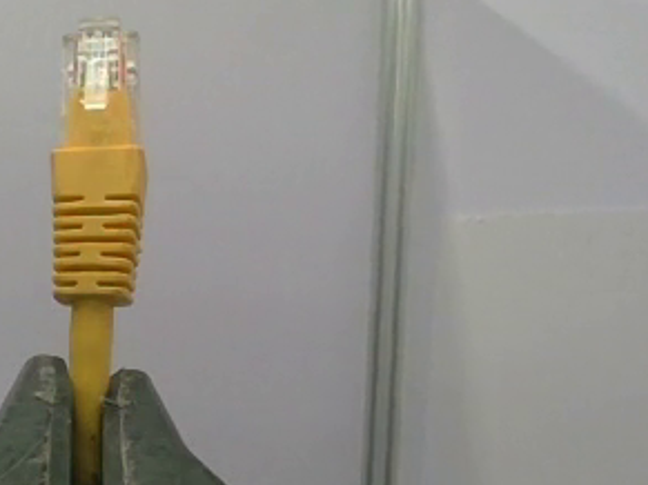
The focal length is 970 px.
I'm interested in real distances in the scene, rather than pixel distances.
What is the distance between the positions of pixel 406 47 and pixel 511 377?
392 millimetres

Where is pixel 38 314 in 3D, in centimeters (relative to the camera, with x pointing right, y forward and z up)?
(-27.4, 89.5, -6.9)

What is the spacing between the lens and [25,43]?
0.894 metres

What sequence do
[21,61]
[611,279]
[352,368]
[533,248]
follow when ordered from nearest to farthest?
[21,61] → [611,279] → [533,248] → [352,368]

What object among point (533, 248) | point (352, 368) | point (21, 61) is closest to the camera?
point (21, 61)

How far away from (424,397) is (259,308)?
0.704ft

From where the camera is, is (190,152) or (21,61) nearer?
(21,61)

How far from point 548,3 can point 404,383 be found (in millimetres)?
433

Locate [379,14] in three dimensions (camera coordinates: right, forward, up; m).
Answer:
(0.057, 1.148, 0.260)

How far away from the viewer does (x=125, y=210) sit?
0.425ft

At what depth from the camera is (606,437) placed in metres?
0.938

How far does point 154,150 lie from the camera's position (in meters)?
0.976

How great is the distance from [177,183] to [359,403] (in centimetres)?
33.7

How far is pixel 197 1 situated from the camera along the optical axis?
1008mm

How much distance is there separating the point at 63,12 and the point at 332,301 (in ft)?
1.420

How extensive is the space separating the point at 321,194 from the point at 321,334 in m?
0.156

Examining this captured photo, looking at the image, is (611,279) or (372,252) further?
(372,252)

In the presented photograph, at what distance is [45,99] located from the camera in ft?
2.968

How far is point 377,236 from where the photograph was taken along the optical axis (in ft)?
3.739

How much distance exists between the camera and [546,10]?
1029mm

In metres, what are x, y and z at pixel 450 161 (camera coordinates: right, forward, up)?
(0.131, 1.114, 0.088)

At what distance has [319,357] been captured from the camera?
1.093 metres
